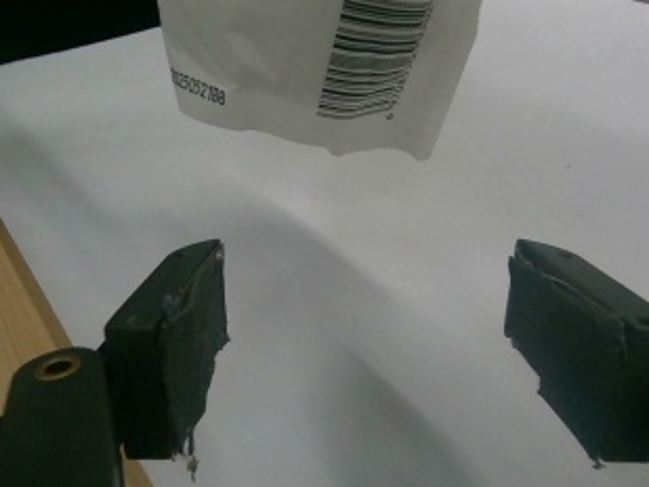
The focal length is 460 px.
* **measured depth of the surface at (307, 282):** 6.7 in.
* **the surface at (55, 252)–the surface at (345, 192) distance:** 4.8 in.
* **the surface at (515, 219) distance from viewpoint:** 7.5 in.
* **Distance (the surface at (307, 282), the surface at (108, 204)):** 4.0 in.
